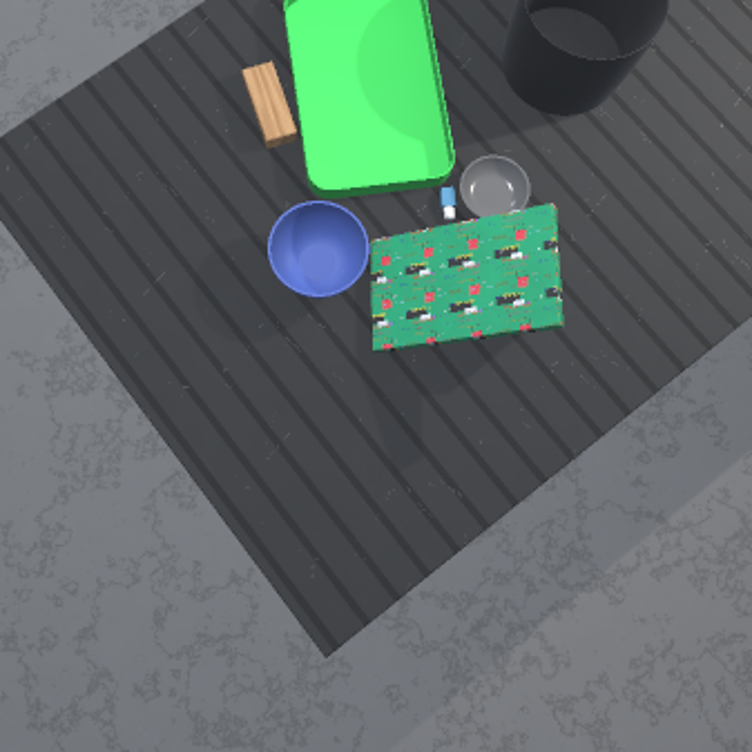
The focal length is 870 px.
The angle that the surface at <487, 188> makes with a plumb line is 88 degrees.
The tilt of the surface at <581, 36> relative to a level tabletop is 0 degrees.
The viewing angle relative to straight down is 14 degrees.
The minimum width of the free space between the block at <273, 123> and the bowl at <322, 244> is 0.109 metres.
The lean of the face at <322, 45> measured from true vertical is 90 degrees.
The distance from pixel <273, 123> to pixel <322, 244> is 0.168 metres.
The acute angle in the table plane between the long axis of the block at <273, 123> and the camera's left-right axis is 71 degrees.
